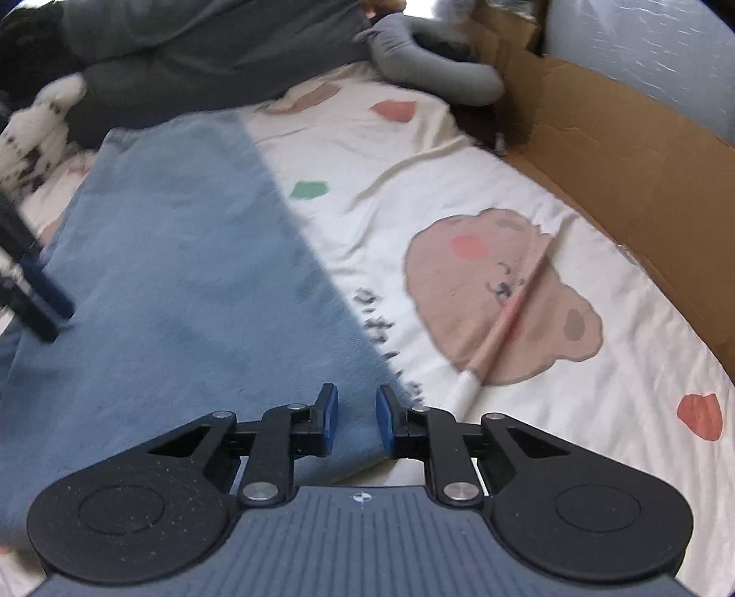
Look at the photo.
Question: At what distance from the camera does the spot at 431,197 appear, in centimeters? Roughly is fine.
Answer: 37

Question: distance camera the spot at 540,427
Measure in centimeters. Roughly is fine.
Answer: 19

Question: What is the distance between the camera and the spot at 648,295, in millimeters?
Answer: 293

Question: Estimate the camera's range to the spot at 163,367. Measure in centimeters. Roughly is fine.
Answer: 19

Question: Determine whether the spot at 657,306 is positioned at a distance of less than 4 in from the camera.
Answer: No.

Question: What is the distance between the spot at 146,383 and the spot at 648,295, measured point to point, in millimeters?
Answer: 479

